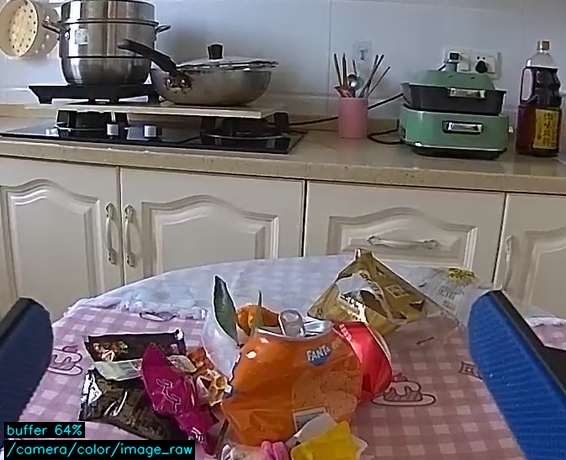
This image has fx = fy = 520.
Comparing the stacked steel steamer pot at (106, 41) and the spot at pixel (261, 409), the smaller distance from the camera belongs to the spot at pixel (261, 409).
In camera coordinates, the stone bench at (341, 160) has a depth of 1.08 m.
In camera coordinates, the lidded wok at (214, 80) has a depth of 1.20 m.
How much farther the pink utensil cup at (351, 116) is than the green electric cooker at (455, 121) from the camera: 0.32 m.
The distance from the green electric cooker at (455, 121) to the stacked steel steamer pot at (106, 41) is 0.92 m.
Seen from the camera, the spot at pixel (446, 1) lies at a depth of 1.40 m.
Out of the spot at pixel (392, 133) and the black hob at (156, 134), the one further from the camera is the spot at pixel (392, 133).
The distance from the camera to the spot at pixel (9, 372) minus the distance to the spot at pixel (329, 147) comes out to -1.13 m.
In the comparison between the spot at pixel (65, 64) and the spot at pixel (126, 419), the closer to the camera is the spot at pixel (126, 419).
